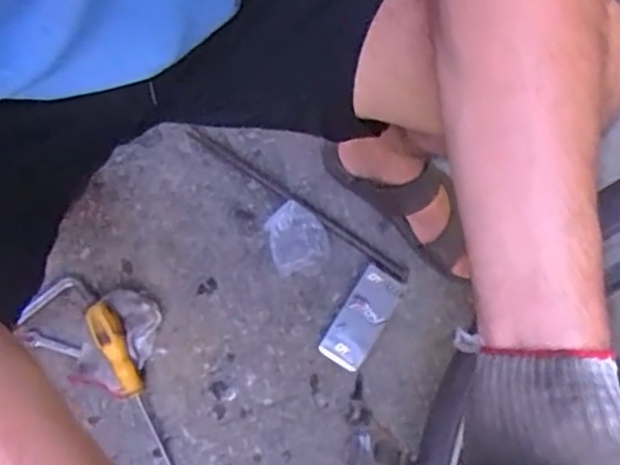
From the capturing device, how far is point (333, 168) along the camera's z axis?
879mm

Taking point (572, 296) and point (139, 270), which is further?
point (139, 270)

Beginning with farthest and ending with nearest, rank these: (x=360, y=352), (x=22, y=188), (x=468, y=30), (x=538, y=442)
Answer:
(x=360, y=352), (x=22, y=188), (x=468, y=30), (x=538, y=442)

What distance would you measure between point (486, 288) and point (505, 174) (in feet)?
0.195

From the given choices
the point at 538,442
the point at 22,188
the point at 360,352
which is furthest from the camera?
the point at 360,352

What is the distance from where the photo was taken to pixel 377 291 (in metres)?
0.834

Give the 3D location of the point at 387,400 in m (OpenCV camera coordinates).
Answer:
(0.097, 0.209, 0.822)

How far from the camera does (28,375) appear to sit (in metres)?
0.330

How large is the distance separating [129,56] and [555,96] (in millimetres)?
276

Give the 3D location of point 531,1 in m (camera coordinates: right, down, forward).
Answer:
(0.109, -0.114, 0.331)

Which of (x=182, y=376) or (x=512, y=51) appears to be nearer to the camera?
(x=512, y=51)

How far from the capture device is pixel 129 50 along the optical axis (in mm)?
442

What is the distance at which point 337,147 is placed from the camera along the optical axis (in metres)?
0.868

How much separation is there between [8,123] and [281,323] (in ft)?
1.344

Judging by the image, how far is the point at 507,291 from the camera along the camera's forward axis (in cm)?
33.7

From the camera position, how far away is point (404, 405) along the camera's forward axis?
82.1 cm

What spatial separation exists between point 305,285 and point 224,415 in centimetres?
19.0

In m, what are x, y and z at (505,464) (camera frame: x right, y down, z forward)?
(0.098, 0.116, 0.332)

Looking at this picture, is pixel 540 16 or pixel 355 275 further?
pixel 355 275

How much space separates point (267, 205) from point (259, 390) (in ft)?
0.777

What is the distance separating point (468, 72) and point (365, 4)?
0.163 metres

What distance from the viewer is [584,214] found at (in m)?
0.330

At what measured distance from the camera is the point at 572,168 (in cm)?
33.2
